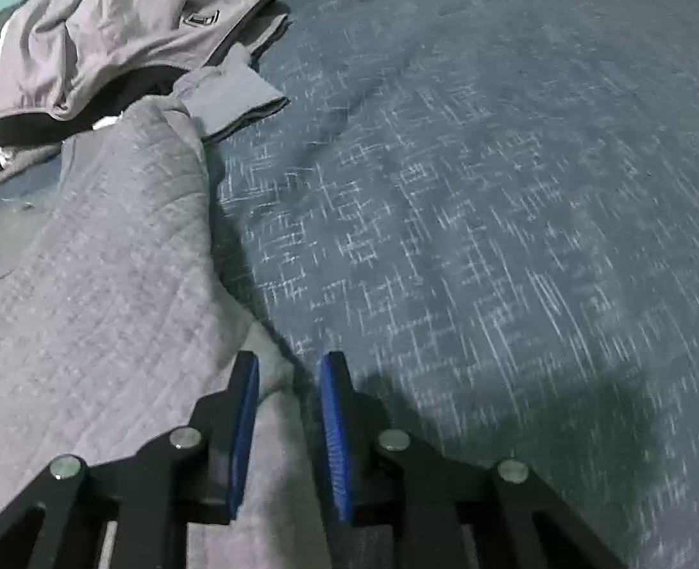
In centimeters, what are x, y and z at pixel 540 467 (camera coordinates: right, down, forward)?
(7.0, 6.5, 11.7)

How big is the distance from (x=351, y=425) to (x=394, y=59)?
264 mm

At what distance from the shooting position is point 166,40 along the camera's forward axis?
288mm

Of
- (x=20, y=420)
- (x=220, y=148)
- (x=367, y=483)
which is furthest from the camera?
(x=220, y=148)

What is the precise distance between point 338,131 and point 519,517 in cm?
21.6

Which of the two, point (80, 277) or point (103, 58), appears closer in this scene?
point (80, 277)

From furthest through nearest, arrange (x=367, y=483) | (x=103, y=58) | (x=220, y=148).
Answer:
(x=103, y=58) > (x=220, y=148) > (x=367, y=483)

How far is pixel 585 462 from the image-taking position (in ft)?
0.371

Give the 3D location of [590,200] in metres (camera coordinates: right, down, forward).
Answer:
(0.121, -0.039, 0.166)

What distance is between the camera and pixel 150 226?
0.162 m

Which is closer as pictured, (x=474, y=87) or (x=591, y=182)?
(x=591, y=182)

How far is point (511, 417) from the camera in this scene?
0.130 meters

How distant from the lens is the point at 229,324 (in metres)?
0.143

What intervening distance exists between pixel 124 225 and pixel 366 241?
0.119 meters

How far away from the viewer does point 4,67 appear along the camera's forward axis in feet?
0.856

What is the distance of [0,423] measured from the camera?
0.138m

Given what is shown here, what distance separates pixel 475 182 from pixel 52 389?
23.0 centimetres

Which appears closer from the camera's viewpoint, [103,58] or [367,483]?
[367,483]

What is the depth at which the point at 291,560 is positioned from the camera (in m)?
0.108

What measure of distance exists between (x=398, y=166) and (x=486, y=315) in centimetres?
9.2

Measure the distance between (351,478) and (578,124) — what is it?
0.223 metres

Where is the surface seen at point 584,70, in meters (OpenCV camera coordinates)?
(0.177, -0.147, 0.215)

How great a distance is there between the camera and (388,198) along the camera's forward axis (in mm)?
190
